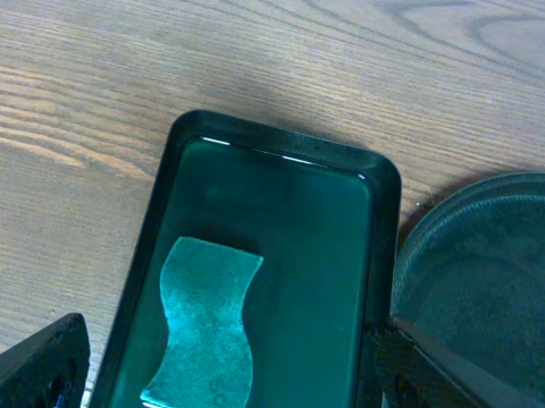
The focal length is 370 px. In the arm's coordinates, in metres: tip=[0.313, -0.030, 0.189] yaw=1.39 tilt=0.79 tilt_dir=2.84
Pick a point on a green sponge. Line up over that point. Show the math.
Green sponge: at (203, 377)
Spot straight below the gripper: (202, 330)
Offset right in the picture ≈ 0.001 m
Offset up in the picture ≈ -0.030 m
Picture right, in the arm's axes = (cos(yaw), sin(yaw)) = (cos(1.39), sin(1.39)) = (0.180, 0.984)
Picture up, in the arm's axes = (-sin(yaw), cos(yaw)) = (-0.984, 0.180)
Move = offset right * picture right + offset up * picture up = 0.001 * (0.180, 0.984) + (-0.030) * (-0.984, 0.180) = (0.030, -0.004) m
Goal = tip + move = (0.313, -0.030) + (0.030, -0.004) = (0.343, -0.034) m
Distance to move = sqrt(0.030^2 + (-0.004)^2) = 0.030 m
Lined up already (within 0.02 m)? 0.030 >= 0.02, so no
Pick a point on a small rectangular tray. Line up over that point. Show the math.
Small rectangular tray: at (282, 194)
Spot straight below the gripper: (202, 330)
Offset right in the picture ≈ 0.066 m
Offset up in the picture ≈ 0.114 m
Picture right, in the arm's axes = (cos(yaw), sin(yaw)) = (cos(1.39), sin(1.39)) = (0.180, 0.984)
Picture up, in the arm's axes = (-sin(yaw), cos(yaw)) = (-0.984, 0.180)
Move = offset right * picture right + offset up * picture up = 0.066 * (0.180, 0.984) + 0.114 * (-0.984, 0.180) = (-0.100, 0.085) m
Goal = tip + move = (0.313, -0.030) + (-0.100, 0.085) = (0.213, 0.055) m
Distance to move = sqrt((-0.100)^2 + 0.085^2) = 0.131 m
Lined up already (within 0.02 m)? 0.131 >= 0.02, so no
